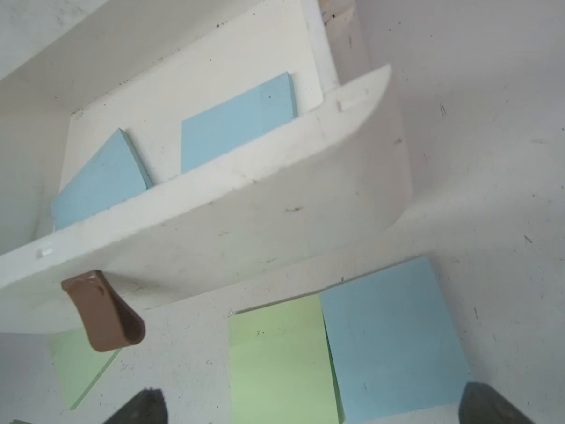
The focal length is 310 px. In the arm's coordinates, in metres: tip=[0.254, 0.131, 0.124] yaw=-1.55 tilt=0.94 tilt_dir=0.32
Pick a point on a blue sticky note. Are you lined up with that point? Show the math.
Blue sticky note: pixel (398, 360)
Spot straight below the gripper: (365, 383)
Error right in the image ≈ 0.020 m
Error up in the image ≈ 0.013 m
Image right, in the arm's axes = (cos(yaw), sin(yaw)) = (cos(-1.55), sin(-1.55)) = (0.021, -1.000)
Image up, in the arm's axes = (-sin(yaw), cos(yaw)) = (1.000, 0.021)
Move = error right × image right + error up × image up = 0.020 × (0.021, -1.000) + 0.013 × (1.000, 0.021) = (0.013, -0.020) m
Target = tip + move = (0.254, 0.131) + (0.013, -0.020) = (0.267, 0.111) m
Distance to move = √(0.013² + (-0.020)²) = 0.024 m
Lined up (within 0.02 m)? 0.024 ≥ 0.02, so no
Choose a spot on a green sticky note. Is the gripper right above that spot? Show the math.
Green sticky note: pixel (283, 383)
Spot straight below the gripper: (365, 383)
Error right in the image ≈ -0.054 m
Error up in the image ≈ -0.001 m
Image right, in the arm's axes = (cos(yaw), sin(yaw)) = (cos(-1.55), sin(-1.55)) = (0.021, -1.000)
Image up, in the arm's axes = (-sin(yaw), cos(yaw)) = (1.000, 0.021)
Move = error right × image right + error up × image up = -0.054 × (0.021, -1.000) + (-0.001) × (1.000, 0.021) = (-0.002, 0.054) m
Target = tip + move = (0.254, 0.131) + (-0.002, 0.054) = (0.252, 0.185) m
Distance to move = √((-0.002)² + 0.054²) = 0.054 m
Lined up (within 0.02 m)? 0.054 ≥ 0.02, so no
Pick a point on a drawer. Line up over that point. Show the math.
Drawer: pixel (239, 12)
Spot straight below the gripper: (365, 383)
Error right in the image ≈ -0.045 m
Error up in the image ≈ 0.203 m
Image right, in the arm's axes = (cos(yaw), sin(yaw)) = (cos(-1.55), sin(-1.55)) = (0.021, -1.000)
Image up, in the arm's axes = (-sin(yaw), cos(yaw)) = (1.000, 0.021)
Move = error right × image right + error up × image up = -0.045 × (0.021, -1.000) + 0.203 × (1.000, 0.021) = (0.202, 0.049) m
Target = tip + move = (0.254, 0.131) + (0.202, 0.049) = (0.456, 0.180) m
Distance to move = √(0.202² + 0.049²) = 0.208 m
Lined up before the move (within 0.02 m)? 0.208 ≥ 0.02, so no
